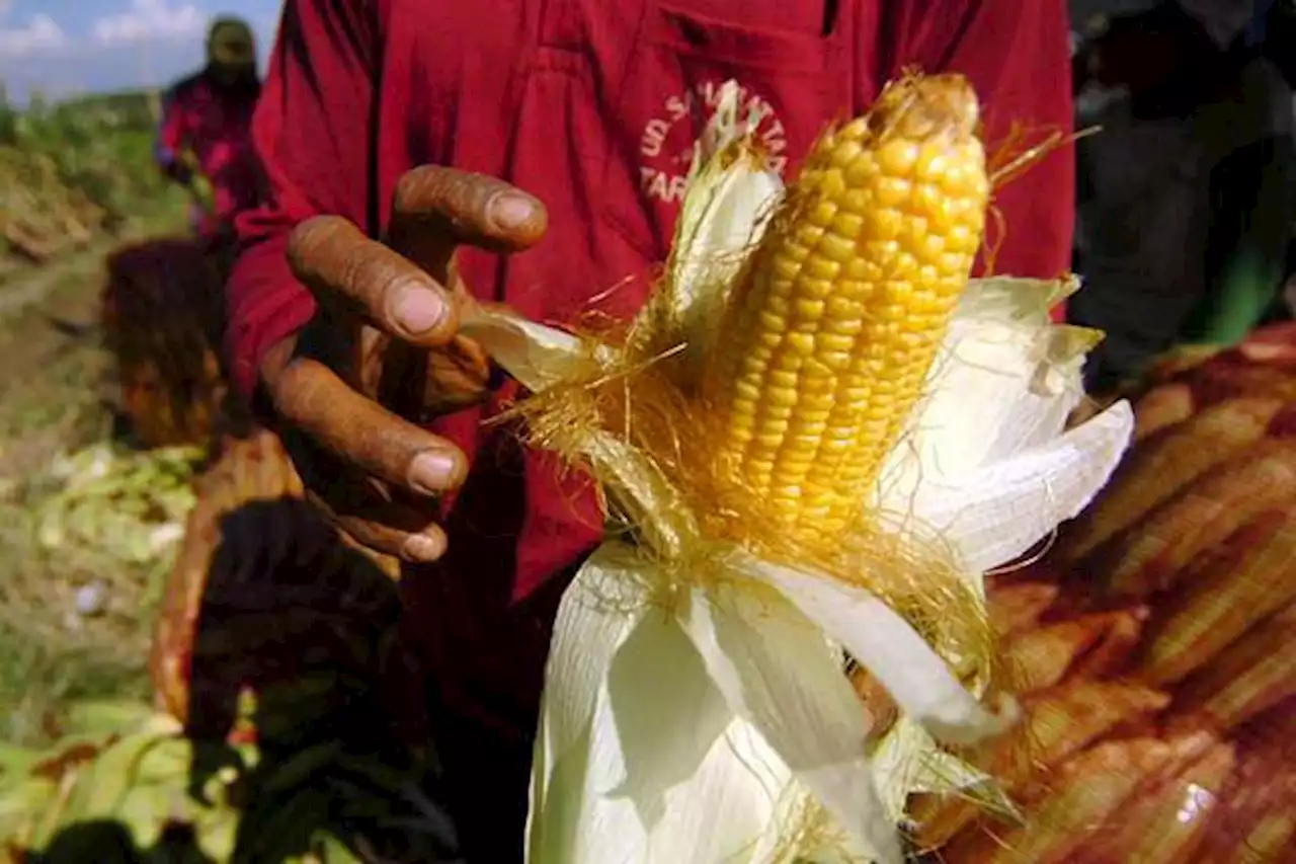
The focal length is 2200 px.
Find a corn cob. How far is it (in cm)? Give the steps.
Location: (851, 301)
Edge pixels: (768, 503), (944, 75)
Apparent span = √((944 - 768)² + (503 - 75)²) = 463 px
Actual span ≈ 14.0 cm
Distance = focal length × actual span / apparent span = 2200 × 14.0 / 463 = 66.5 cm
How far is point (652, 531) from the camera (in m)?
0.703
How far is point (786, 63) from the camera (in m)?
0.757
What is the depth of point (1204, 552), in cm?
76.9
